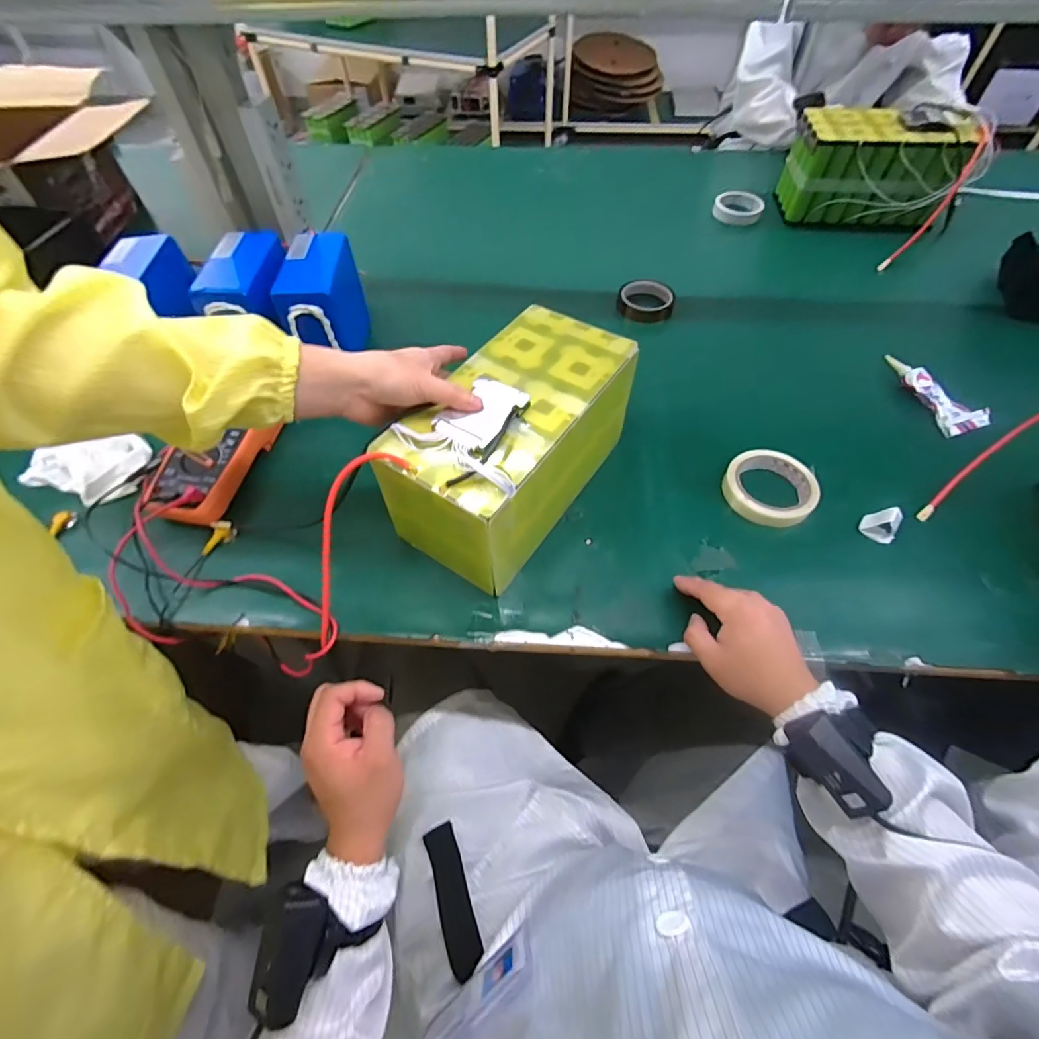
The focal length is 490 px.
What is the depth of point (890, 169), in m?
0.827
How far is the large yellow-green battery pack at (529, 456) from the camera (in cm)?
54.1
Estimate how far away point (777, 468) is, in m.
0.579
